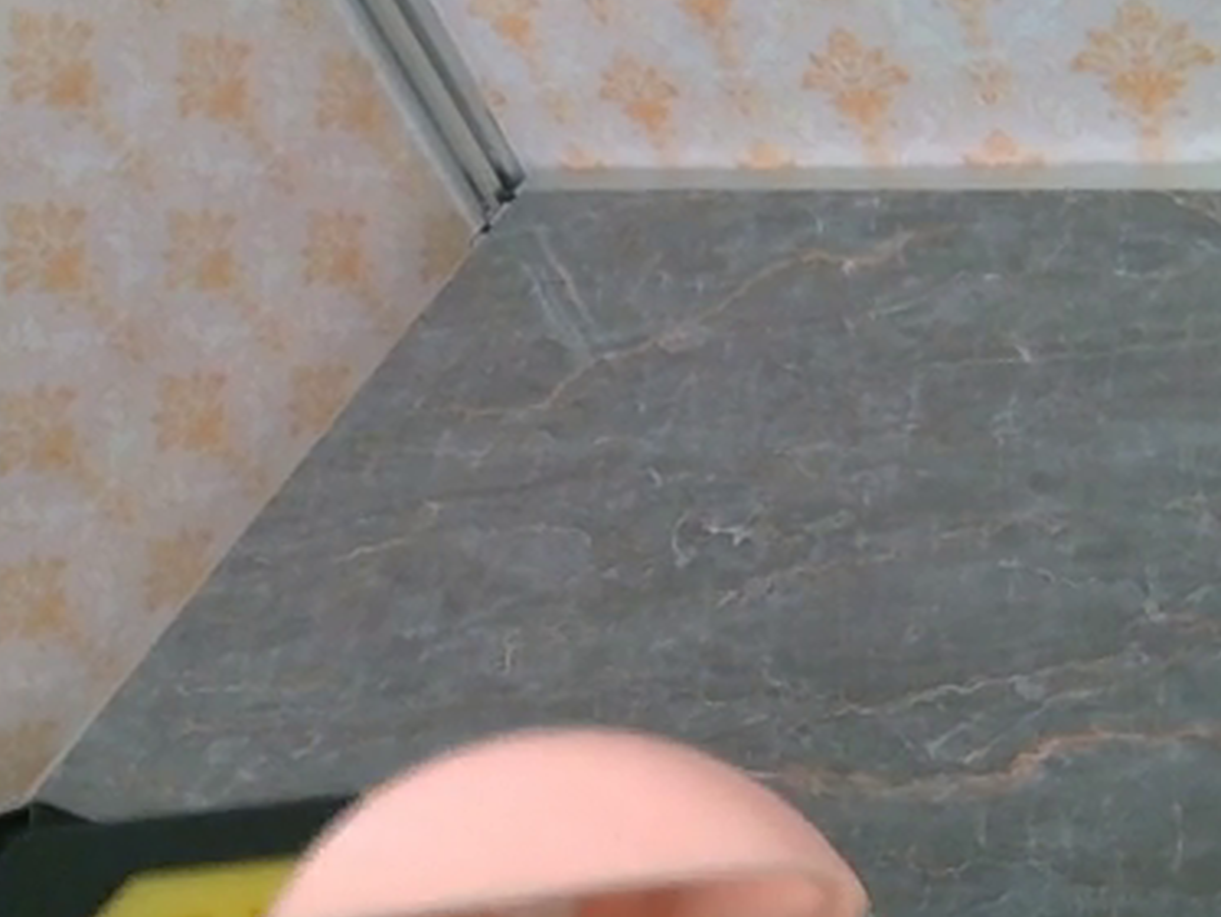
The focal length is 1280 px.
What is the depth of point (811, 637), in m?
0.480
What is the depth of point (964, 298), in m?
0.557
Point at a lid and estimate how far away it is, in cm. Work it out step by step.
Position in the image: (553, 856)
Edge pixels: (281, 894), (813, 830)
Span in pixels = √((813 - 281)² + (894 - 830)²) = 536 px
Physical span ≈ 4.0 cm
Distance = focal length × physical span / span in pixels = 1280 × 4.0 / 536 = 9.6 cm
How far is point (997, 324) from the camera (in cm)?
53.7
